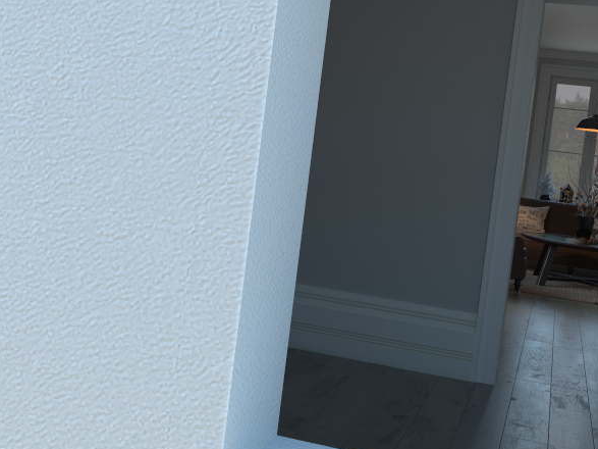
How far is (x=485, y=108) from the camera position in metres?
4.80

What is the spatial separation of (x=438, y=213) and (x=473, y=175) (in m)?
0.28

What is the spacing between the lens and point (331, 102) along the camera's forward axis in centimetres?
503

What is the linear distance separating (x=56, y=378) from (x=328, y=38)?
4217 mm

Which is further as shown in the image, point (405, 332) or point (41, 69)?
point (405, 332)

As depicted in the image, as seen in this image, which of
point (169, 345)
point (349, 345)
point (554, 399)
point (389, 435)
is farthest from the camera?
point (349, 345)

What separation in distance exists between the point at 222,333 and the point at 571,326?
21.5 ft

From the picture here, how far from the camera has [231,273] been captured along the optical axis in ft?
3.08

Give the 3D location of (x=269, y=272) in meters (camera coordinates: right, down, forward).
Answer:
(-0.03, 0.05, 1.02)

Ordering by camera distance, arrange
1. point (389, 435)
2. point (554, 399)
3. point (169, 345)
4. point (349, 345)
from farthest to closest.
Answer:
1. point (349, 345)
2. point (554, 399)
3. point (389, 435)
4. point (169, 345)

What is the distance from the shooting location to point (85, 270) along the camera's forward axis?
0.99 metres

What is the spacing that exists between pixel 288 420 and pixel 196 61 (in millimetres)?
3005

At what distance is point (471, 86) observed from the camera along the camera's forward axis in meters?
4.81

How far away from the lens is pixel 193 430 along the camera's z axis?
0.96 metres

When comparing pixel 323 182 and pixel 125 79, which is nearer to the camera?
pixel 125 79

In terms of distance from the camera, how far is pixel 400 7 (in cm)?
489

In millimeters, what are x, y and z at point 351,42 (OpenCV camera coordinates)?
(295, -1012, 4980)

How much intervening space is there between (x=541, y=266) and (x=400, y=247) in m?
5.59

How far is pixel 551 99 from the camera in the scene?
1165 cm

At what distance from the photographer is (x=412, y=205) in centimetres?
493

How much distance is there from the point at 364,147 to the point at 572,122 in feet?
24.2

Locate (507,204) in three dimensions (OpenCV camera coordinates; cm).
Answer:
(110, -11, 478)

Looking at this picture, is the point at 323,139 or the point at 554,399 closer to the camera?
the point at 554,399
